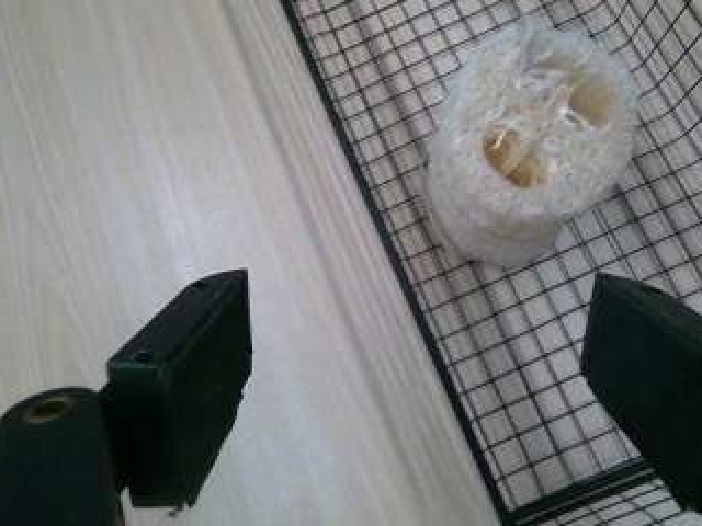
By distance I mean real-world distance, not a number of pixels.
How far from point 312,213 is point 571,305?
0.422 feet

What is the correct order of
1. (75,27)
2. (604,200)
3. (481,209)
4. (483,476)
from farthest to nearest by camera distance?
(75,27), (604,200), (483,476), (481,209)

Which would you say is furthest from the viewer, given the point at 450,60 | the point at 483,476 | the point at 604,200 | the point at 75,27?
the point at 75,27

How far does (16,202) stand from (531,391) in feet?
0.929

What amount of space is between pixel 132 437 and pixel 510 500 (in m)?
0.183

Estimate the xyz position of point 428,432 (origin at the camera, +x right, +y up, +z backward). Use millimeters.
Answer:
(35, -75, -210)

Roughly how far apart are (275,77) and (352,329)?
0.459ft

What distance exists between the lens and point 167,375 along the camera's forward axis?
6.5cm

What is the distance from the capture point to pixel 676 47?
22.2 centimetres

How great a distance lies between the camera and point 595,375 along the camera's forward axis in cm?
9.5

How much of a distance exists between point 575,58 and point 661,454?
117 millimetres

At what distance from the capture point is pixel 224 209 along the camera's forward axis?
246 millimetres

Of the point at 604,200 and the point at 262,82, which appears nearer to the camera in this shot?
the point at 604,200

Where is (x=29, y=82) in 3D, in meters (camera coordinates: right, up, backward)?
(-0.185, 0.104, -0.280)

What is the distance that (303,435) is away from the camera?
0.219 meters

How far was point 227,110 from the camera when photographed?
0.256 metres

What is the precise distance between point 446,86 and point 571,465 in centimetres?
18.6

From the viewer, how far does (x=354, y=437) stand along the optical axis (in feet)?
0.706

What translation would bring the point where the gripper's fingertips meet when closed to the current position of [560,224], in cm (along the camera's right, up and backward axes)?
(5.6, 1.9, -4.4)

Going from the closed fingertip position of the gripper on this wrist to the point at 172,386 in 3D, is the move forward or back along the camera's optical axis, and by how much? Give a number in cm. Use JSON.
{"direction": "back", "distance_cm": 4.6}

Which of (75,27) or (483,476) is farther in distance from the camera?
(75,27)

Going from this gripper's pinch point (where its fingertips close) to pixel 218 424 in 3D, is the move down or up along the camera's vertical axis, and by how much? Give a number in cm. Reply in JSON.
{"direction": "down", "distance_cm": 2.1}

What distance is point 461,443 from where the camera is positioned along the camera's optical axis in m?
0.207

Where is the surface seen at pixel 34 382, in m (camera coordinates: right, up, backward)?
(-0.159, -0.060, -0.244)

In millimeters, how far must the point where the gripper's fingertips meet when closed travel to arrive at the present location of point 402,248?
117

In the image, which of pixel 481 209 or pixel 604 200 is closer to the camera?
pixel 481 209

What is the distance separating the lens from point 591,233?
0.213 meters
